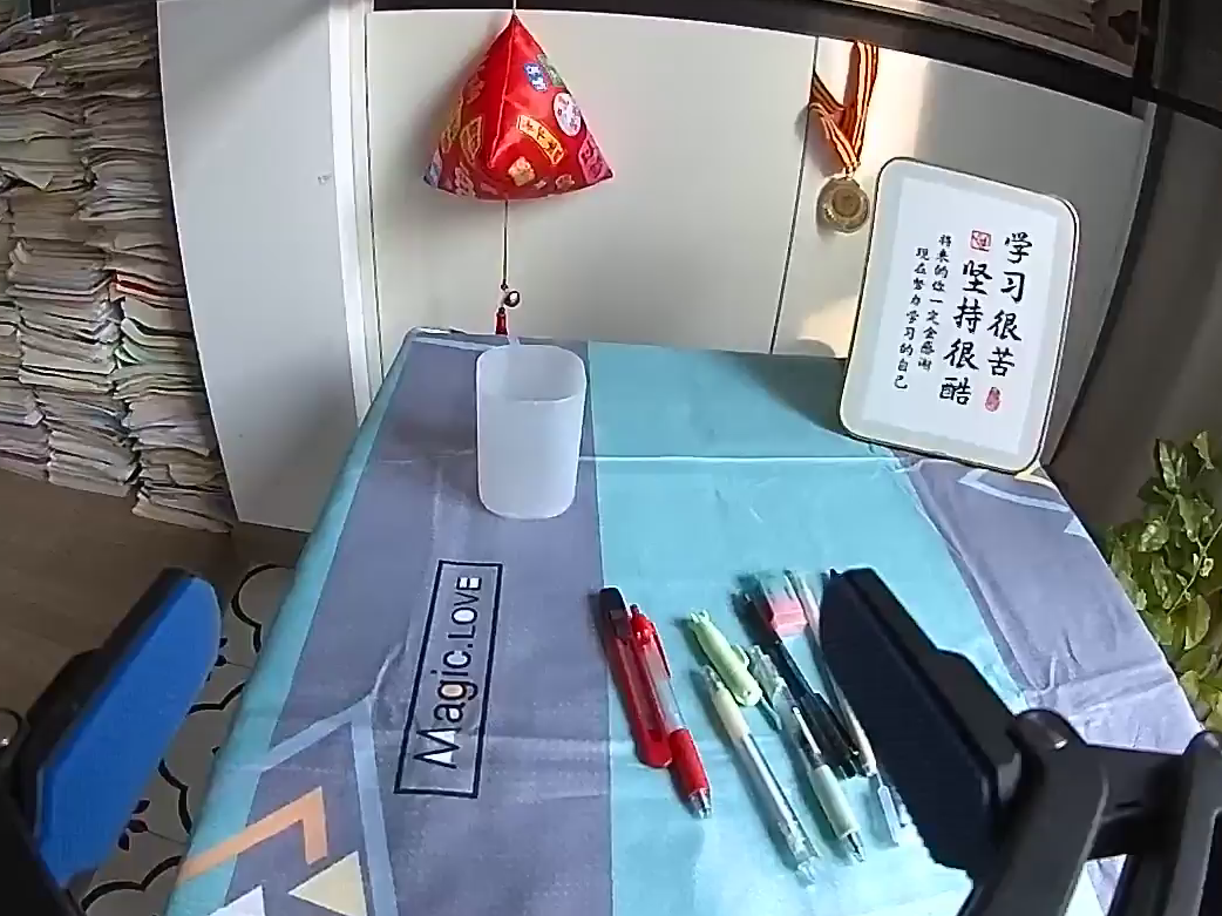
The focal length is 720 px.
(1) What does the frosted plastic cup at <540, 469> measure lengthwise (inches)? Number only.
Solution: 4.5
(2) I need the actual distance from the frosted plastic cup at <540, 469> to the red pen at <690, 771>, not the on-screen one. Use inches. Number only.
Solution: 8.3
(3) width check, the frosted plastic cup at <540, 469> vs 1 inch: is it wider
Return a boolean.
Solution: True
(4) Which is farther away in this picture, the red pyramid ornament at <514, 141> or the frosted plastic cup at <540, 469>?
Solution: red pyramid ornament
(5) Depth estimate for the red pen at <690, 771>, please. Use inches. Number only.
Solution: 11.8
